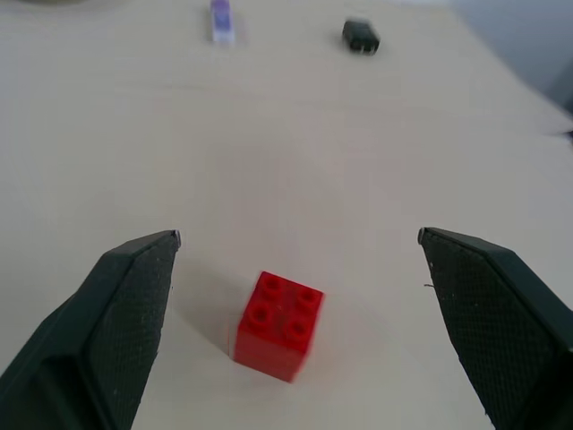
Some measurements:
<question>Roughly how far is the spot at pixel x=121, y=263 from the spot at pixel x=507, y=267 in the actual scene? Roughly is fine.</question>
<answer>8 centimetres</answer>
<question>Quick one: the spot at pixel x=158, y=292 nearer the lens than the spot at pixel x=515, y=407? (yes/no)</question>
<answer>no</answer>
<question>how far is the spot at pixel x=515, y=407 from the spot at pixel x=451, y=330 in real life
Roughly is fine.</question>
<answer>2 centimetres</answer>
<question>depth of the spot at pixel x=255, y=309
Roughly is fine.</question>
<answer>15 centimetres</answer>
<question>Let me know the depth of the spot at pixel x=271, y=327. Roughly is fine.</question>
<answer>15 centimetres</answer>
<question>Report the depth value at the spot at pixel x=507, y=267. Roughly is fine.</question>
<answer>7 centimetres</answer>
